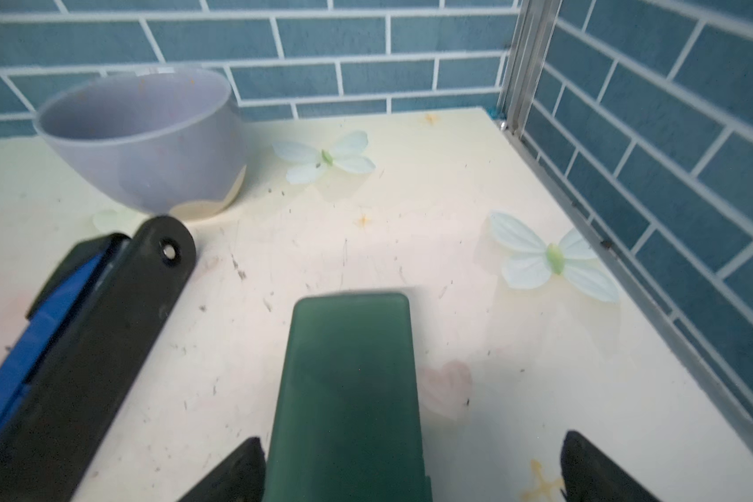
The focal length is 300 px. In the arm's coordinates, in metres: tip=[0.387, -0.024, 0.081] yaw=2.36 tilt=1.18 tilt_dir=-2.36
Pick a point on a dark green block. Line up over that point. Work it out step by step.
Dark green block: at (347, 391)
Spot straight below the gripper: (401, 473)
Offset right in the image ≈ -0.026 m
Offset up in the image ≈ 0.032 m
Image right, in the arm's axes = (cos(yaw), sin(yaw)) = (cos(2.36), sin(2.36)) = (-0.710, 0.704)
Image up, in the arm's axes = (-sin(yaw), cos(yaw)) = (-0.704, -0.710)
Move = offset right × image right + offset up × image up = -0.026 × (-0.710, 0.704) + 0.032 × (-0.704, -0.710) = (-0.004, -0.041) m
Target = tip + move = (0.387, -0.024) + (-0.004, -0.041) = (0.383, -0.065) m
Distance to move = √((-0.004)² + (-0.041)²) = 0.041 m
Lined up before the move (within 0.02 m)? 0.041 ≥ 0.02, so no
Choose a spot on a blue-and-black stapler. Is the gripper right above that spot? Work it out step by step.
Blue-and-black stapler: at (67, 359)
Spot straight below the gripper: (401, 473)
Offset right in the image ≈ -0.156 m
Offset up in the image ≈ 0.041 m
Image right, in the arm's axes = (cos(yaw), sin(yaw)) = (cos(2.36), sin(2.36)) = (-0.710, 0.704)
Image up, in the arm's axes = (-sin(yaw), cos(yaw)) = (-0.704, -0.710)
Move = offset right × image right + offset up × image up = -0.156 × (-0.710, 0.704) + 0.041 × (-0.704, -0.710) = (0.082, -0.139) m
Target = tip + move = (0.387, -0.024) + (0.082, -0.139) = (0.469, -0.163) m
Distance to move = √(0.082² + (-0.139)²) = 0.161 m
Lined up (within 0.02 m)? 0.161 ≥ 0.02, so no
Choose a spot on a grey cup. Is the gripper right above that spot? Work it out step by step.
Grey cup: at (145, 138)
Spot straight below the gripper: (401, 473)
Offset right in the image ≈ -0.157 m
Offset up in the image ≈ 0.155 m
Image right, in the arm's axes = (cos(yaw), sin(yaw)) = (cos(2.36), sin(2.36)) = (-0.710, 0.704)
Image up, in the arm's axes = (-sin(yaw), cos(yaw)) = (-0.704, -0.710)
Move = offset right × image right + offset up × image up = -0.157 × (-0.710, 0.704) + 0.155 × (-0.704, -0.710) = (0.002, -0.221) m
Target = tip + move = (0.387, -0.024) + (0.002, -0.221) = (0.389, -0.245) m
Distance to move = √(0.002² + (-0.221)²) = 0.221 m
Lined up (within 0.02 m)? 0.221 ≥ 0.02, so no
